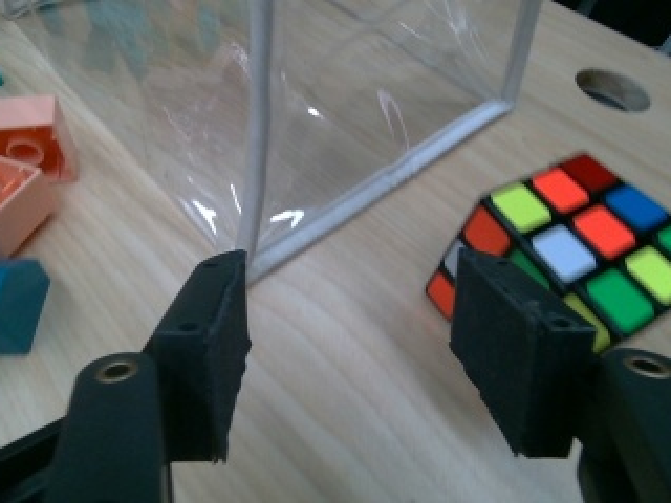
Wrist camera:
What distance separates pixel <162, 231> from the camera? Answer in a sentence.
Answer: The distance between the lens and pixel <162, 231> is 18.7 cm.
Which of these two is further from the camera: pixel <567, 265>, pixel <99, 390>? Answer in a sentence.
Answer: Between pixel <99, 390> and pixel <567, 265>, the one that lies farther from the camera is pixel <567, 265>.
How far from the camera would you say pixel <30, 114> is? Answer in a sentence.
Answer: The camera sees pixel <30, 114> at a depth of 18.1 cm.
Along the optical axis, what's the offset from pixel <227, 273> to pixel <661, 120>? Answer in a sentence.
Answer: Compared with pixel <227, 273>, pixel <661, 120> is farther from the lens by 20.6 cm.
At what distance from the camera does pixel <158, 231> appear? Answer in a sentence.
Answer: Pixel <158, 231> sits 18.7 cm from the camera.
